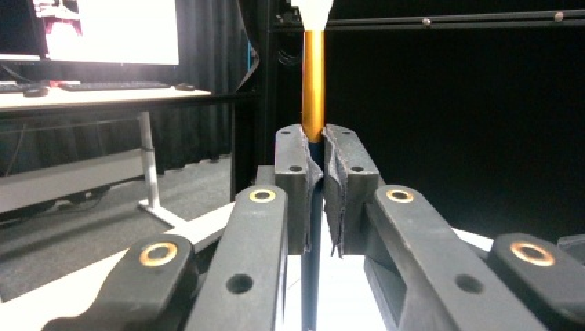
Prompt: How long would the gold ferrule at (313, 55) be if I held it up to a ruler? Tell me briefly.
Response: around 4.0 centimetres

